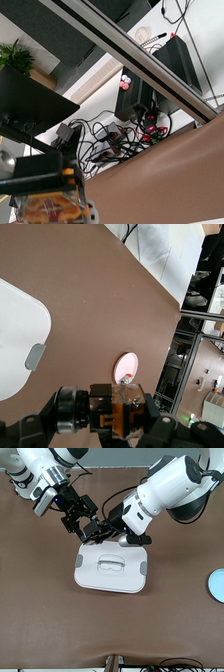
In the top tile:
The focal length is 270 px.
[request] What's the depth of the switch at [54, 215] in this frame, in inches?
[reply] Roughly 8.3 inches.
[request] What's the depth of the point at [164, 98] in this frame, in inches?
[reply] Roughly 30.8 inches.
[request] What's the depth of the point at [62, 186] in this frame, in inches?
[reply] Roughly 8.0 inches.
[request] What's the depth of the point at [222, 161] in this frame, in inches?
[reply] Roughly 24.2 inches.
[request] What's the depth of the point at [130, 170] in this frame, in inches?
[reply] Roughly 31.9 inches.
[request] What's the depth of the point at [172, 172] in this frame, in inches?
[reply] Roughly 27.4 inches.
